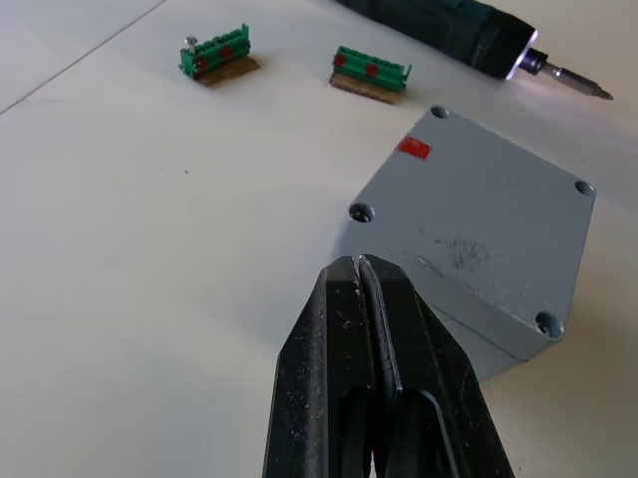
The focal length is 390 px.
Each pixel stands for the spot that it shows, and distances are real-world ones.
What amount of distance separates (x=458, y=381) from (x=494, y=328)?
0.06m

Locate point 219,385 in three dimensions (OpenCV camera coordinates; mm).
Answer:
(-34, 51, 135)

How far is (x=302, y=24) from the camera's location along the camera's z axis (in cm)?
28.0

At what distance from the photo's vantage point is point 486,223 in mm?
128

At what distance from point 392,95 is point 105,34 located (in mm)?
174

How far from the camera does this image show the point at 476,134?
155mm

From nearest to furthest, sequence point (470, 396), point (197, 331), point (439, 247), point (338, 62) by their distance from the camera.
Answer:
point (470, 396), point (439, 247), point (197, 331), point (338, 62)

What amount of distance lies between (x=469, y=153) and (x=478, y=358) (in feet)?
0.24

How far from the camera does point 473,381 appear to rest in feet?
0.20

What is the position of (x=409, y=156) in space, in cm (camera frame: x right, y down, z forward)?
(3.2, -2.9, 14.1)

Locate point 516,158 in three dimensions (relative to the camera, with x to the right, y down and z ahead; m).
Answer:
(0.076, -0.031, 0.151)

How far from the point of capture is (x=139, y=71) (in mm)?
216

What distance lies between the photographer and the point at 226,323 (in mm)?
148

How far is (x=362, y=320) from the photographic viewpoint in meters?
0.07

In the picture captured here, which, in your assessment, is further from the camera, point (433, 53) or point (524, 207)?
point (433, 53)

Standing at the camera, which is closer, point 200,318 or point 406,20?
point 200,318

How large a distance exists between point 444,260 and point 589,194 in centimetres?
7.5

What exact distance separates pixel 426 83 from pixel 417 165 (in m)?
0.15

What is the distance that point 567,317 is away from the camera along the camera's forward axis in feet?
0.37

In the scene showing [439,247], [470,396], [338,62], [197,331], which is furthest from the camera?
[338,62]

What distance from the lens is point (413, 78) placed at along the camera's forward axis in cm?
26.5

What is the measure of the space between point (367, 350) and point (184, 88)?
20.4 centimetres

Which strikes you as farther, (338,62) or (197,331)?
(338,62)
